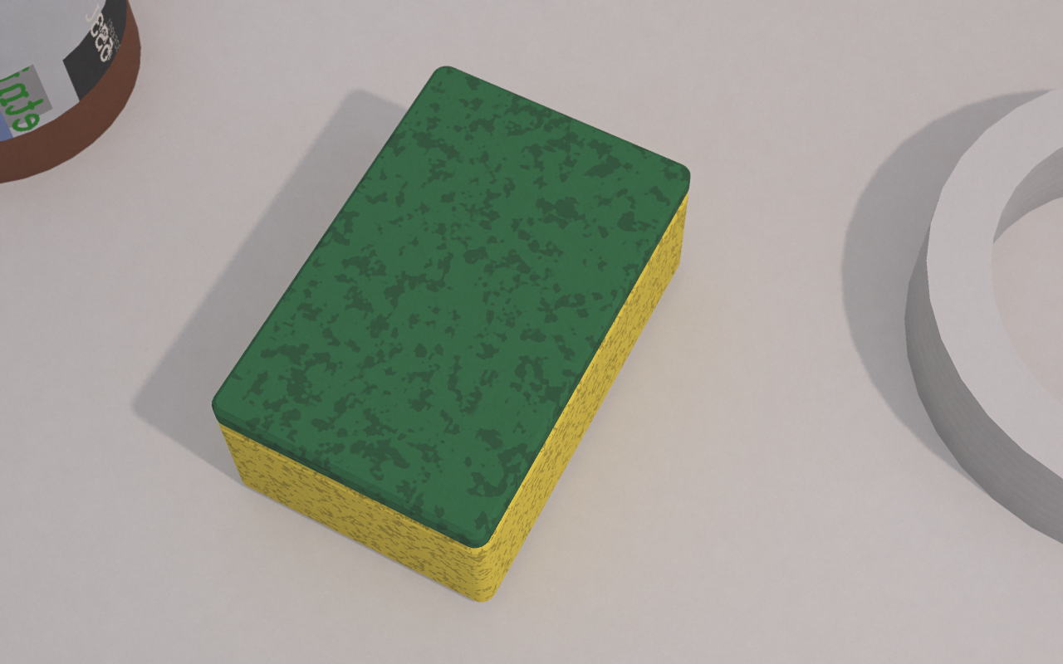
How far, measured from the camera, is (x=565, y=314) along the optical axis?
0.317 m

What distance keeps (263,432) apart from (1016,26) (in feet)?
0.657

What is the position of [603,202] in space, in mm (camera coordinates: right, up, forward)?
(14, 25, 328)

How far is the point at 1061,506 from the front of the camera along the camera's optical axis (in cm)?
32.1

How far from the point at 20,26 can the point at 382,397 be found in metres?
0.107

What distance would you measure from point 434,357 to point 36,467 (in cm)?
9.0

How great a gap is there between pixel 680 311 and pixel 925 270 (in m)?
0.052

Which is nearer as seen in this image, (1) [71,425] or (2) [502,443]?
(2) [502,443]

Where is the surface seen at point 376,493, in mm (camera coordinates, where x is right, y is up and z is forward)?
(-27, -28, 302)

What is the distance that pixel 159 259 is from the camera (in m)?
0.365

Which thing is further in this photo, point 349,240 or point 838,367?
point 838,367

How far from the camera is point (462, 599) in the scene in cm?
32.9

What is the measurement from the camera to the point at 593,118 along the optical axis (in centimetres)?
38.1

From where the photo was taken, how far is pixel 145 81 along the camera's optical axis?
38.7 centimetres

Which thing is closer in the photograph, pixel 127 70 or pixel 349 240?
pixel 349 240

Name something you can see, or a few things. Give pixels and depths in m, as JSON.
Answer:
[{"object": "sponge", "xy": [457, 329], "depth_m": 0.316}]

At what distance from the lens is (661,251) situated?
1.101 ft

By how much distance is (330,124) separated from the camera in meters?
0.381
